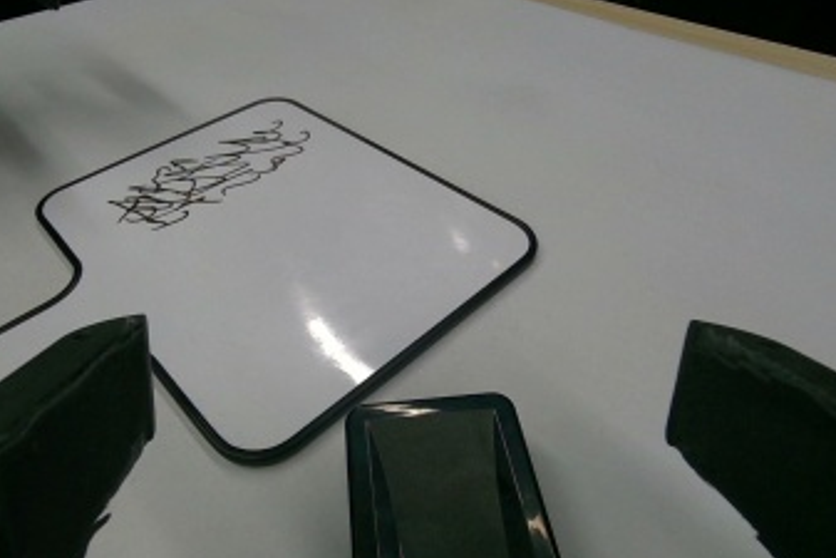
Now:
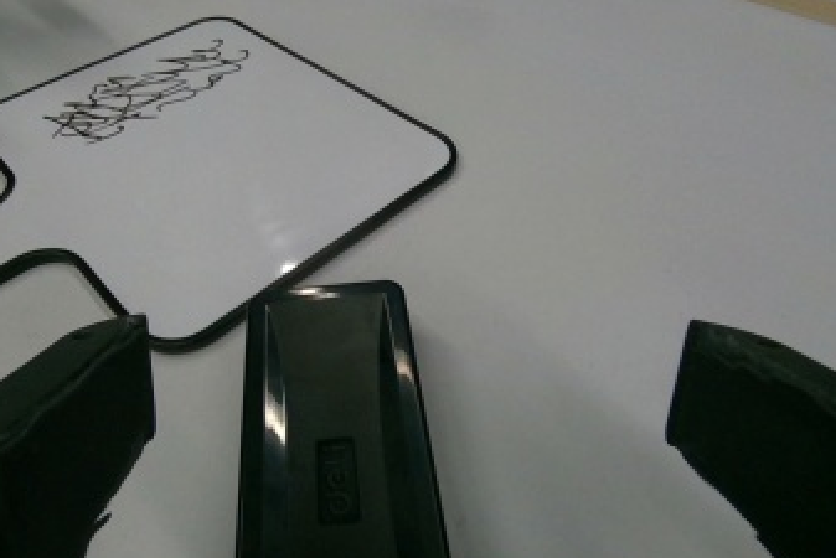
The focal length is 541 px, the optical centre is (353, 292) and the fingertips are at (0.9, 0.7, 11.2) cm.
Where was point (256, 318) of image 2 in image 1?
[356, 439]
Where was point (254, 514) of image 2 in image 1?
out of view
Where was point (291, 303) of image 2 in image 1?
[392, 421]
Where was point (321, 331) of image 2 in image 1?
[428, 454]
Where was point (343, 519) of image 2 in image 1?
out of view
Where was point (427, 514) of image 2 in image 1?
out of view
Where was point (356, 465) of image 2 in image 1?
out of view
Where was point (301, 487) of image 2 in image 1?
out of view
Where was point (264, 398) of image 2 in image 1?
[374, 535]
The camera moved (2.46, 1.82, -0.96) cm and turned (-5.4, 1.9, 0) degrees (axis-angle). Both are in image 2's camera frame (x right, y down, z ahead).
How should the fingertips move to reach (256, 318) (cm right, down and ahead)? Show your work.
Match in image 1: (356, 439)
Lens distortion: small
Without the rotation = (356, 439) rotated by (5.4, -1.9, 0) degrees = (338, 385)
Parallax in x = 338 − 256 = 82 px
Pixels from centre = 338 − 353 = -15 px
Depth = (focal length × move right − pixels from centre × move ahead) ÷ parallax = (541 × 2.46 − (-15) × (-0.96)) ÷ 82 = (1330.86 − 14.4) ÷ 82 = 1316.46 ÷ 82 = 16.1 cm
Right of the camera = (x − centre x) × depth ÷ focal length = (256 − 353) × 16.1 ÷ 541 = -2.9 cm
Down from the camera = (y − centre y) × depth ÷ focal length = (318 − 292) × 16.1 ÷ 541 = 0.8 cm
Offset = (right, down, depth) − fingertips = (-2.9, 0.8, 16.1) − (0.9, 0.7, 11.2) = (-3.8, 0.1, 4.9) cm
Is that point where the fingertips would close? no
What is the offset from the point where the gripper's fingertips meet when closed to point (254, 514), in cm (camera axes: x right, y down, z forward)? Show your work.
Match in image 1: out of view, so can't triangulate
Depth by eye ≈ 12.7 cm
Right of the camera = (x − centre x) × depth ÷ focal length = (254 − 353) × 12.7 ÷ 541 = -2.3 cm
Down from the camera = (y − centre y) × depth ÷ focal length = (514 − 292) × 12.7 ÷ 541 = 5.2 cm
Offset = (right, down, depth) − fingertips = (-2.3, 5.2, 12.7) − (0.9, 0.7, 11.2) = (-3.2, 4.5, 1.5) cm
Is that point where the fingertips would close? no
